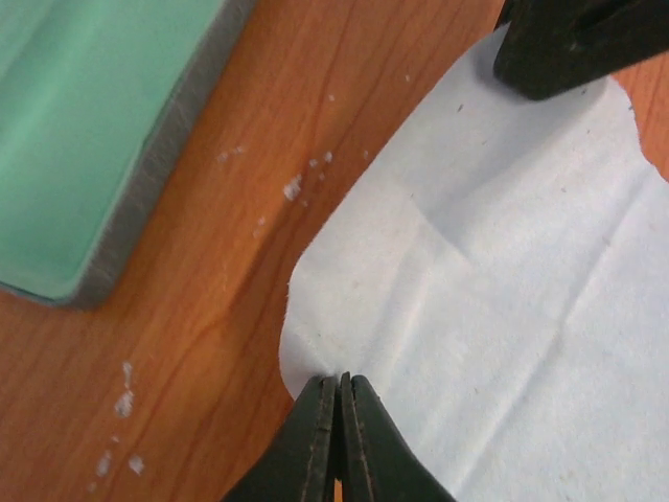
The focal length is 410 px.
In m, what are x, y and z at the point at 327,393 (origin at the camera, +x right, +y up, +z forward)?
(-0.001, -0.029, 0.084)

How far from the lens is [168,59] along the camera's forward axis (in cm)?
15.1

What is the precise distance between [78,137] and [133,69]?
3.2 centimetres

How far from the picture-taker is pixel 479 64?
0.101 m

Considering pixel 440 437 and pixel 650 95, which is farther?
pixel 650 95

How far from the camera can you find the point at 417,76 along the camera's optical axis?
149 millimetres

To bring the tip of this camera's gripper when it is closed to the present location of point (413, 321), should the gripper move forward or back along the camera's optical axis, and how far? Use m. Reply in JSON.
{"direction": "forward", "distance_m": 0.018}

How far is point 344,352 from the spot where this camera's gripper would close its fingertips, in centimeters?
1.3

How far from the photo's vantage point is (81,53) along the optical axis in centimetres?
15.1

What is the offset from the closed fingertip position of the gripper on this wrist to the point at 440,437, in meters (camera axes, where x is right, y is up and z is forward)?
(0.028, -0.015, 0.014)

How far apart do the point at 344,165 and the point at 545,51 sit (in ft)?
0.225

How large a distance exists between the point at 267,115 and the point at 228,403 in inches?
3.78

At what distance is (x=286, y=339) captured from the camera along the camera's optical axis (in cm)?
10.6

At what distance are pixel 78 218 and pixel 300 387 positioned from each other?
3.62 inches

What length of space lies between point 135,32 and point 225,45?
0.130 feet

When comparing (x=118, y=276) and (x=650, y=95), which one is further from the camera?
(x=650, y=95)

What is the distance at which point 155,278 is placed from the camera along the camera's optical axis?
0.419ft

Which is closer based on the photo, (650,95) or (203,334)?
(203,334)

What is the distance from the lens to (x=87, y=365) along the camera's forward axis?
4.73 inches

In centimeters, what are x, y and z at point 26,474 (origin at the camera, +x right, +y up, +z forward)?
(-8.4, -6.1, 11.2)

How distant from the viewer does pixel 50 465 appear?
4.41 inches

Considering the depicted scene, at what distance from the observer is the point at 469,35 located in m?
0.155

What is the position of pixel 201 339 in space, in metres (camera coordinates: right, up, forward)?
(-0.039, -0.026, 0.122)

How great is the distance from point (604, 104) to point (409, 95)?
0.060 m

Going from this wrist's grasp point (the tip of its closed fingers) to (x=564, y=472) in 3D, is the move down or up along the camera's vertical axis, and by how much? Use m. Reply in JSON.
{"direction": "down", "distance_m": 0.023}
